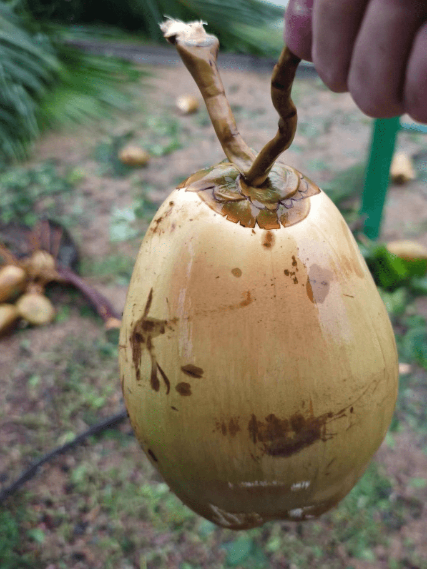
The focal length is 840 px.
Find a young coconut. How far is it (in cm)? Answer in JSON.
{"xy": [252, 330], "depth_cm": 38.7}
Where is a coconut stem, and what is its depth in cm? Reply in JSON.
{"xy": [209, 85], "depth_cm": 40.6}
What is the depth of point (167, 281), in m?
0.401
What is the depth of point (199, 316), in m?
0.392
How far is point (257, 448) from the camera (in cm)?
39.9
